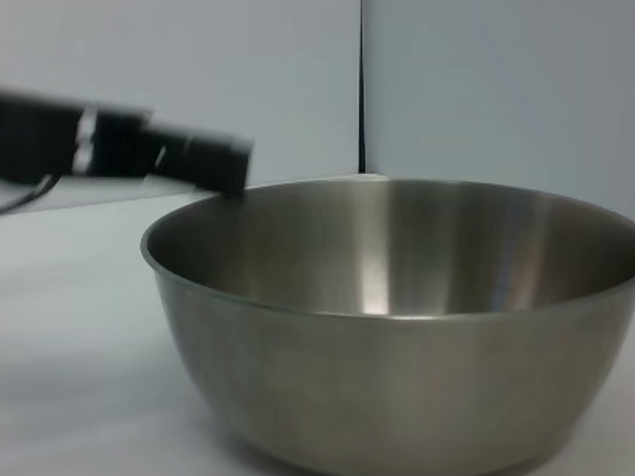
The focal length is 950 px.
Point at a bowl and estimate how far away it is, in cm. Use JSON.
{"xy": [397, 337], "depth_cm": 32.8}
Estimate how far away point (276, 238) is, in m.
0.51
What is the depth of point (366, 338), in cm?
33.0
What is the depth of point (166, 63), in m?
0.88
